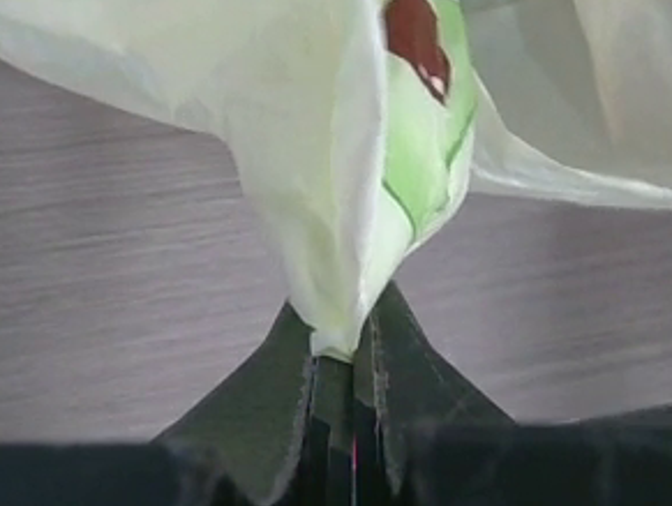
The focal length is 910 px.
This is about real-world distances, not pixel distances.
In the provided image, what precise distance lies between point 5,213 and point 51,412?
86 mm

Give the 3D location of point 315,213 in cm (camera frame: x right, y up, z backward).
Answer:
(-0.3, 0.6, -13.2)

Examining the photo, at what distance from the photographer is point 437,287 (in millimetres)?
428

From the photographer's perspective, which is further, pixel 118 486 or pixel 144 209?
pixel 144 209

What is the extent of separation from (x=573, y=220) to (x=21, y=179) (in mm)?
256

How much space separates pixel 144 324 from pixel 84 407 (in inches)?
1.67

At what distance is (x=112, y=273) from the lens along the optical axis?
394 millimetres

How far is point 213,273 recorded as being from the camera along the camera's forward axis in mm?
404

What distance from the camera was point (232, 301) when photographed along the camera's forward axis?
1.334 ft

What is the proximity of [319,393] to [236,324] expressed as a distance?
1.040 feet

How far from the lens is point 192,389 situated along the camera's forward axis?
0.405 meters

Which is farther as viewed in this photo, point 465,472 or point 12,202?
point 12,202

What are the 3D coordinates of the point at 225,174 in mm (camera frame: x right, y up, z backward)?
(-49, 35, -404)

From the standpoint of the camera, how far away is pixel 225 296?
406mm

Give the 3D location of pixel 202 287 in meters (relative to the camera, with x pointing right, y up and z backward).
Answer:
(-0.058, -0.015, -0.403)

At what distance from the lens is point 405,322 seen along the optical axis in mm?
117

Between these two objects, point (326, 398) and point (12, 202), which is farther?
point (12, 202)

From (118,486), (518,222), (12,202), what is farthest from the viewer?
(518,222)

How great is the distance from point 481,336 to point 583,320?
0.177ft

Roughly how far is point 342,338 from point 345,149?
1.30 inches

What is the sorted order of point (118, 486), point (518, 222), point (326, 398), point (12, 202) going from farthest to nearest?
point (518, 222)
point (12, 202)
point (326, 398)
point (118, 486)

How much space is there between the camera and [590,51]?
16.45 inches

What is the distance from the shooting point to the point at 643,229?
0.450 meters
